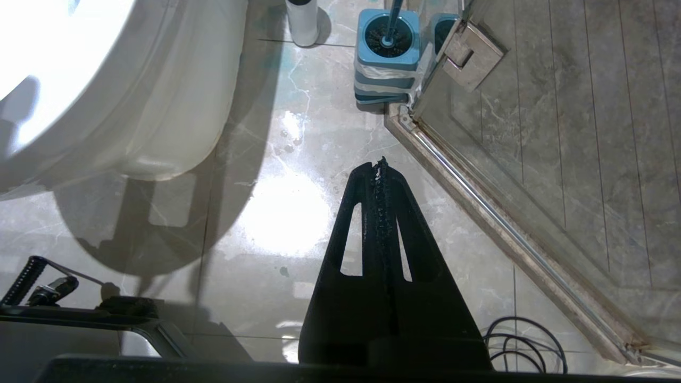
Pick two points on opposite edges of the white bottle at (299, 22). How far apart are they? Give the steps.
True size ≈ 5.5 cm
Edge pixels: (288, 23), (317, 22)
Size in the image = √((317 - 288)² + (23 - 22)²) = 29 px
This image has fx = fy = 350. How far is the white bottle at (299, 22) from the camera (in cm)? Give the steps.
Depth = focal length × true size / size in the image = 350 × 5.5 / 29 = 66.4 cm
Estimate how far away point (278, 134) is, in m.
0.689
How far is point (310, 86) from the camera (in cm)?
71.2
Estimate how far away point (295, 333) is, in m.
0.616
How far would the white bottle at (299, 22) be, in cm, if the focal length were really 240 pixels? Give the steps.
Depth = focal length × true size / size in the image = 240 × 5.5 / 29 = 45.5 cm
